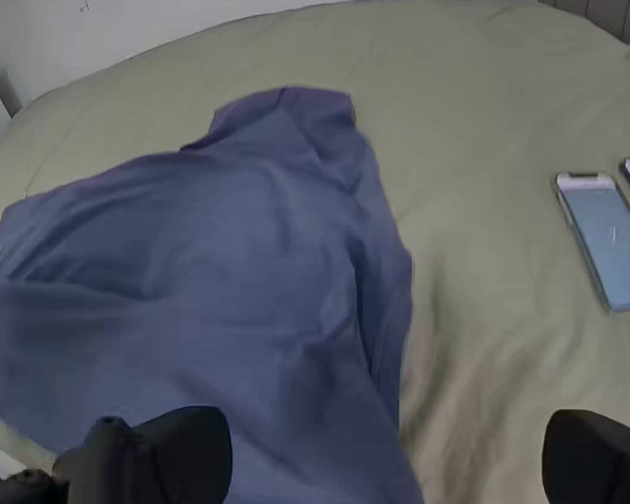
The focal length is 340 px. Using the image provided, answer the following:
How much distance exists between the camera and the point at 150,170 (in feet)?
1.22

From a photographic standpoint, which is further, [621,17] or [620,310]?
[621,17]

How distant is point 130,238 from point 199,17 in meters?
1.01

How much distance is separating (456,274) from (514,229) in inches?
2.58

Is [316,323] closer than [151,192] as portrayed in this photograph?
Yes

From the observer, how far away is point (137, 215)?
0.34 meters

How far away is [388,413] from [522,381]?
84 millimetres

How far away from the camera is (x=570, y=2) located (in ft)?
1.67

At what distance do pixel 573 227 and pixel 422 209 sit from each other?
129 mm

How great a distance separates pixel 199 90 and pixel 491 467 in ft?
2.03

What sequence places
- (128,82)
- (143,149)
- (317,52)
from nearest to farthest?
(143,149) → (317,52) → (128,82)

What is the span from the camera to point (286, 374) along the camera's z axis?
0.679 feet

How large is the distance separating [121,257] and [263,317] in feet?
0.57

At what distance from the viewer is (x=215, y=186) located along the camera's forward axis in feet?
1.08

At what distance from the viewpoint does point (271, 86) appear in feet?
1.53

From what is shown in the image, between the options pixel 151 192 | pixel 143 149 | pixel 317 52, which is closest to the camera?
pixel 151 192

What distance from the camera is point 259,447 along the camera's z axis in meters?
0.18

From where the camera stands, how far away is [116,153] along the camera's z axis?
1.506ft

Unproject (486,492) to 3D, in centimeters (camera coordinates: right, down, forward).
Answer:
(8.6, 13.4, 14.0)

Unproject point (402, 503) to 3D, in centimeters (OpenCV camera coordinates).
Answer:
(3.9, 13.5, 14.7)

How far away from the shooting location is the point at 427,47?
0.46 metres

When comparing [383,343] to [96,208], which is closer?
[383,343]

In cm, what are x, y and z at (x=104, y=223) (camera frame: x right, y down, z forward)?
(-23.5, -3.1, 34.0)
